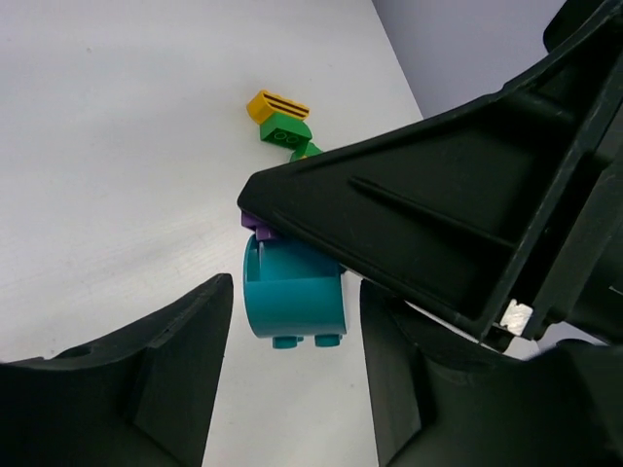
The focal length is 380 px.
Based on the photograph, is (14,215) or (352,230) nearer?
(352,230)

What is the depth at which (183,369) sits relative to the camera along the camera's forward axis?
0.309 feet

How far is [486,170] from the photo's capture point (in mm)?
104

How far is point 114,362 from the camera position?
6.5cm

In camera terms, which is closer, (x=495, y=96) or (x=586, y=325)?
(x=495, y=96)

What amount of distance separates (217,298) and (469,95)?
0.627 metres

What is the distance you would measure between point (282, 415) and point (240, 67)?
0.359 meters

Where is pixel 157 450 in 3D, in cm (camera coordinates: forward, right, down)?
(8.0, -3.2, 4.5)

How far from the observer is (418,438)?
0.233 ft

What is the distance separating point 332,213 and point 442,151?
3.6cm

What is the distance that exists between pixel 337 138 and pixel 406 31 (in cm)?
31.3

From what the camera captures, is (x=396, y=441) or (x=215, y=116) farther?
(x=215, y=116)

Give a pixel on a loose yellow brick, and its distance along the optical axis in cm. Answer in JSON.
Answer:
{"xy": [277, 104], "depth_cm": 39.2}

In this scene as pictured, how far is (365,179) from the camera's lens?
11.1 centimetres

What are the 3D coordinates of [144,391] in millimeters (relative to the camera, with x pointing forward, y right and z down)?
(72, -31, 29)

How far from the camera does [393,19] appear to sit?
0.657 meters

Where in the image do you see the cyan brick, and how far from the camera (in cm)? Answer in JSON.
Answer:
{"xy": [292, 302], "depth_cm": 12.1}

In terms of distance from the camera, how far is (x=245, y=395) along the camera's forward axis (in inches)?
12.90

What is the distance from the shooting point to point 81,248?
0.909ft
